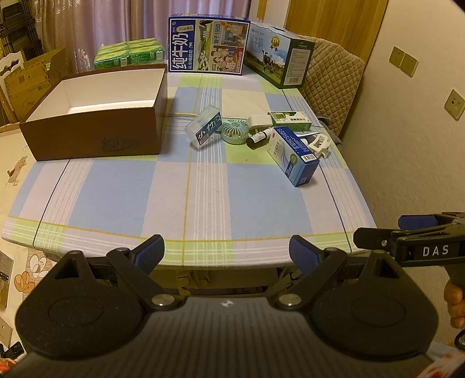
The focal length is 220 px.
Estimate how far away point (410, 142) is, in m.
0.66
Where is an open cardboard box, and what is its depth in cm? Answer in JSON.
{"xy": [96, 116], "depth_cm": 34.3}
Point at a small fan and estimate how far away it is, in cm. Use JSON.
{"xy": [235, 132], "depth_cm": 48.3}
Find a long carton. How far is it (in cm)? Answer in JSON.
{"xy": [293, 155], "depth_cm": 40.5}
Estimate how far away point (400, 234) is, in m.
0.12
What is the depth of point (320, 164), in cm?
48.5
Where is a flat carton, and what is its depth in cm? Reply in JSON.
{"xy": [291, 119], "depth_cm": 54.5}
